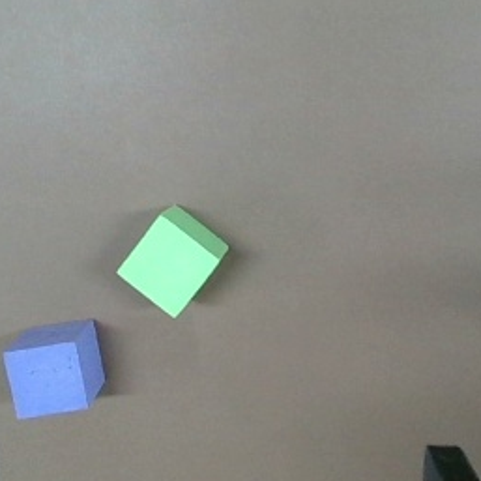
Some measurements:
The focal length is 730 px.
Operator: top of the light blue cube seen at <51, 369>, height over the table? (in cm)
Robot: 6.0 centimeters.
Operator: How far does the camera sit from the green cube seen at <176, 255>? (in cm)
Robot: 57.3 centimeters.
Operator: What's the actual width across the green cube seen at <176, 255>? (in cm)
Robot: 6.1 centimeters.
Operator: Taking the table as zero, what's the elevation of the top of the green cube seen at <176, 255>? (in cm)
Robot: 6.0 centimeters.
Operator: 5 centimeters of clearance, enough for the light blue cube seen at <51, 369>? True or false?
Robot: False.
